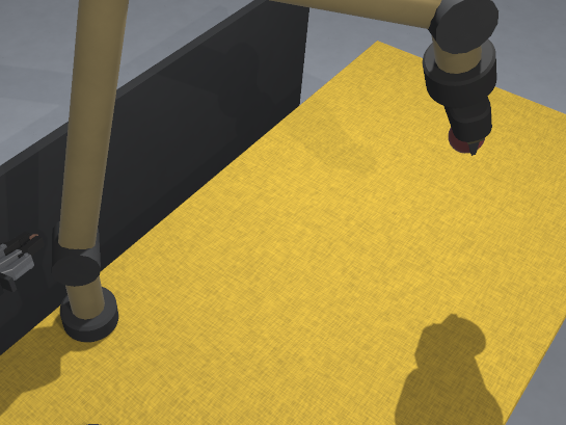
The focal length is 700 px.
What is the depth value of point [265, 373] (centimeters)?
Approximately 93.5 centimeters.
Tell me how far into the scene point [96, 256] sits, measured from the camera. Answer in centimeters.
Approximately 84.3 centimeters.
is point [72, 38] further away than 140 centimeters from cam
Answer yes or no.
Yes.
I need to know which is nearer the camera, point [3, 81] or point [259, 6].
Point [259, 6].
